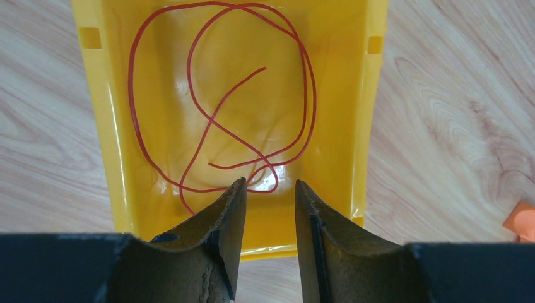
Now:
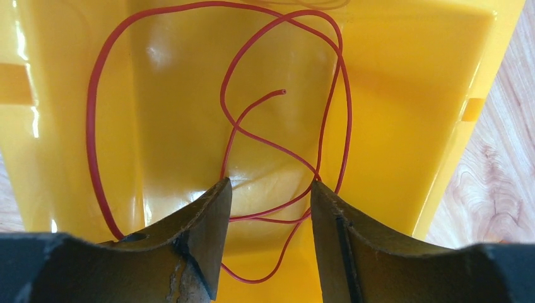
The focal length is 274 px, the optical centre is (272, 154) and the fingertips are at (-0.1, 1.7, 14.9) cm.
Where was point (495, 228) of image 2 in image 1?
[508, 186]
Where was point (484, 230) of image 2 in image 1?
[496, 189]
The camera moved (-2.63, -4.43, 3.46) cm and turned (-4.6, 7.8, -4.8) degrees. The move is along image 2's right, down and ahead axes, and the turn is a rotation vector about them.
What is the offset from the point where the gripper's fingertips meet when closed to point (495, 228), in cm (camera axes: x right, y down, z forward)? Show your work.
Match in image 1: (508, 186)
Lens distortion: small
With the camera's turn undone = (508, 186) rotated by (4.6, -7.8, 4.8) degrees = (446, 178)
Disparity in y = 178 − 228 = -50 px
Pixels from centre = 178 − 154 = 24 px
Depth = (focal length × move down − pixels from centre × move ahead) ÷ disparity = (274 × (-4.43) − 24 × 3.46) ÷ (-50) = (-1213.82 − 83.04) ÷ (-50) = -1296.86 ÷ (-50) = 25.9 cm
Right of the camera ≈ 21.5 cm
Down from the camera ≈ 7.1 cm
From the fingertips = (right, down, depth) − fingertips = (21.5, 7.1, 25.9) − (-0.1, 1.7, 14.9) = (21.6, 5.4, 11.0) cm
If I closed now, would that point be between the fingertips? no
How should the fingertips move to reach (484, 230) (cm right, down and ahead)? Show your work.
Match in image 1: (496, 189)
Lens distortion: small
With the camera's turn undone = (496, 189) rotated by (4.6, -7.8, 4.8) degrees = (436, 180)
Disparity in y = 180 − 230 = -50 px
Pixels from centre = 180 − 154 = 26 px
Depth = (focal length × move down − pixels from centre × move ahead) ÷ disparity = (274 × (-4.43) − 26 × 3.46) ÷ (-50) = (-1213.82 − 89.96) ÷ (-50) = -1303.78 ÷ (-50) = 26.1 cm
Right of the camera ≈ 20.6 cm
Down from the camera ≈ 7.4 cm
From the fingertips = (right, down, depth) − fingertips = (20.6, 7.4, 26.1) − (-0.1, 1.7, 14.9) = (20.7, 5.7, 11.2) cm
If I closed now, would that point be between the fingertips? no
